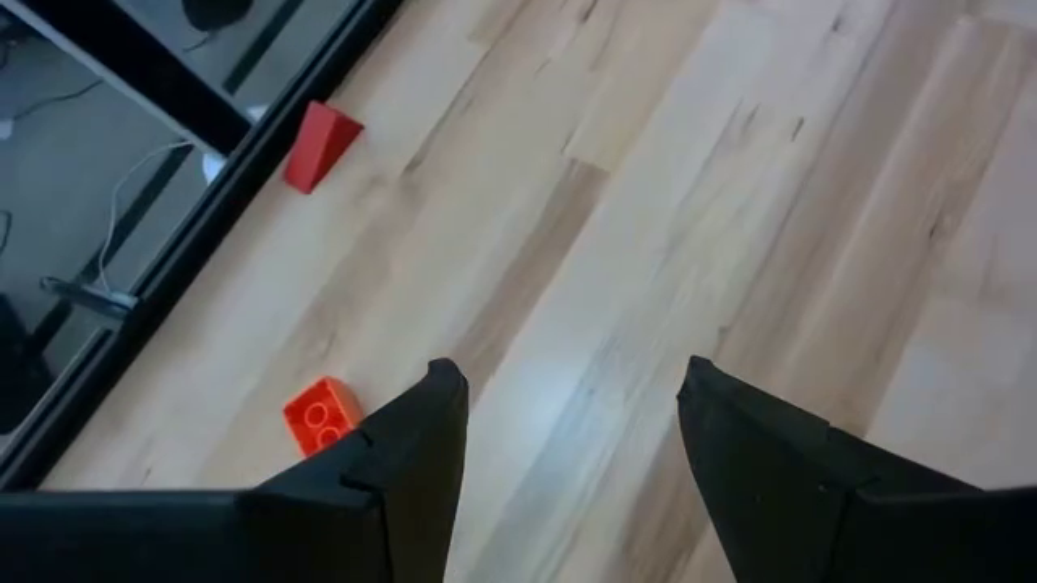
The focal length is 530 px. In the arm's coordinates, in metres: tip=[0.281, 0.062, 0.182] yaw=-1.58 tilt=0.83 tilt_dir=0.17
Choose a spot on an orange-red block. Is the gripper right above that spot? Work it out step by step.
Orange-red block: pixel (318, 412)
Spot straight below the gripper: (612, 485)
Error right in the picture: about -0.159 m
Error up in the picture: about 0.042 m
Picture right, in the arm's axes = (cos(yaw), sin(yaw)) = (cos(-1.58), sin(-1.58)) = (-0.009, -1.000)
Picture up, in the arm's axes = (-sin(yaw), cos(yaw)) = (1.000, -0.009)
Move = error right * picture right + error up * picture up = -0.159 * (-0.009, -1.000) + 0.042 * (1.000, -0.009) = (0.043, 0.159) m
New position = tip + move = (0.281, 0.062) + (0.043, 0.159) = (0.324, 0.221) m
Length of the move = sqrt(0.043^2 + 0.159^2) = 0.165 m
Lined up (within 0.02 m)? 0.165 >= 0.02, so no
